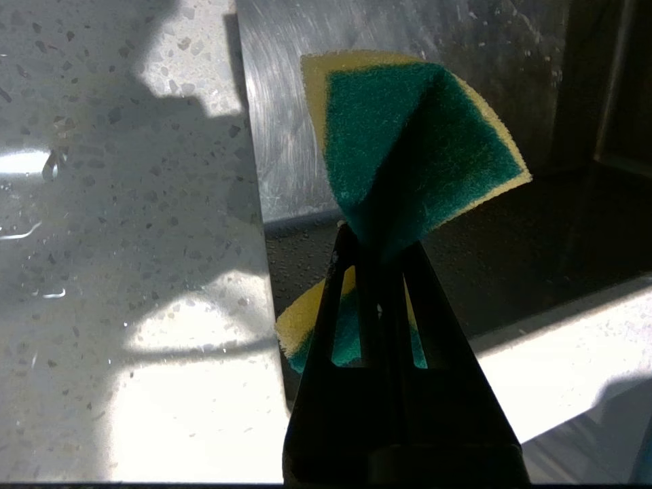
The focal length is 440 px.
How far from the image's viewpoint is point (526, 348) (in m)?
0.27

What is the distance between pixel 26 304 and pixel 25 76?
7.1 centimetres

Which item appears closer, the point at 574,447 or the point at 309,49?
the point at 309,49

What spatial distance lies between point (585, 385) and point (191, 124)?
12.67 inches

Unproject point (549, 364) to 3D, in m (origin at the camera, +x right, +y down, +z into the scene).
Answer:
(0.146, 0.079, 0.285)

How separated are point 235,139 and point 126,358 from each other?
9.1 cm

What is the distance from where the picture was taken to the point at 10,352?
14.8 centimetres

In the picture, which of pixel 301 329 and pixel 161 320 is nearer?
pixel 301 329

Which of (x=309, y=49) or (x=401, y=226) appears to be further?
(x=309, y=49)

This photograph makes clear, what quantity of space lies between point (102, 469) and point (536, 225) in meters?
0.37

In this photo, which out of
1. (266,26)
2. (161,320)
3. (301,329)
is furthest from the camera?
(266,26)

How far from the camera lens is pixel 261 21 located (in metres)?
0.35

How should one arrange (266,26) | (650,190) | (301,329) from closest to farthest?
(301,329)
(266,26)
(650,190)

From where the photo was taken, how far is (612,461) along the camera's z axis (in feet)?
2.10

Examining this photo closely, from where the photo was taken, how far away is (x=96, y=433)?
17.1 cm

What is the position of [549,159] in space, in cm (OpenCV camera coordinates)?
(25.7, -9.8, 50.8)

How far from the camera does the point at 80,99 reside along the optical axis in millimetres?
131

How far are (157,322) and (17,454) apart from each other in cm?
6.9

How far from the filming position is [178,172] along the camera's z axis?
149mm

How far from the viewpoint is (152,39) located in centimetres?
13.3

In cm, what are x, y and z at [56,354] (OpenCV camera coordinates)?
(-9.5, 3.8, 15.4)

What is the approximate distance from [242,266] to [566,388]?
26.0 cm

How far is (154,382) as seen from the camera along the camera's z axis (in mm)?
173
